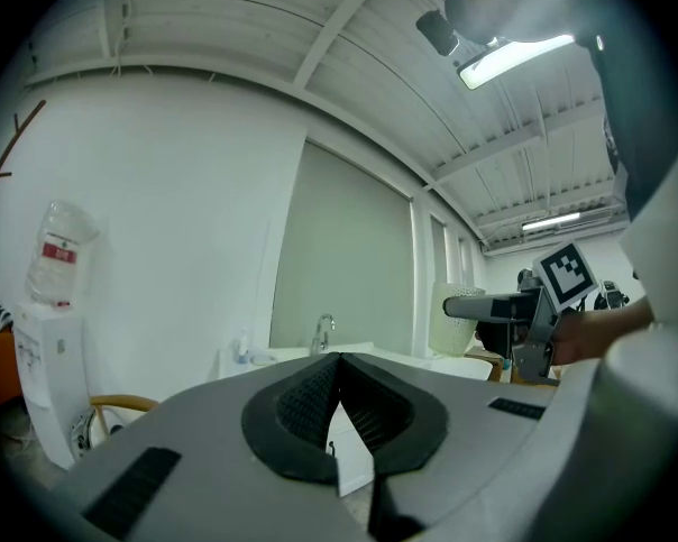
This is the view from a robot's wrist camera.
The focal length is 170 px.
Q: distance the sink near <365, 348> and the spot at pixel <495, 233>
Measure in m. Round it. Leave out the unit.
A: 4.6
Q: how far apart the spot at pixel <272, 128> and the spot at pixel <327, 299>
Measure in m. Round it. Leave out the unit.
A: 1.4
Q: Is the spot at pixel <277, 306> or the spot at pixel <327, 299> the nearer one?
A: spot at pixel <277, 306>
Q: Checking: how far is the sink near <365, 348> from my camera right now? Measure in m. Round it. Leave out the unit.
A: 1.2
